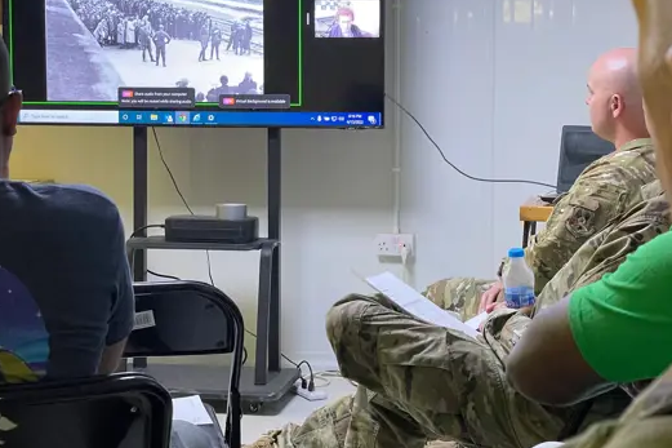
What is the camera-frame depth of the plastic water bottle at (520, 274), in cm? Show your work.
Edges: (514, 247), (519, 308)
Actual size across the line of sight ~ 14.4 cm
Size in the image = sqrt((519 - 514)**2 + (308 - 247)**2) = 61 px
Focal length ~ 920 px
Depth = focal length * actual size / size in the image = 920 * 14.4 / 61 = 217.2 cm
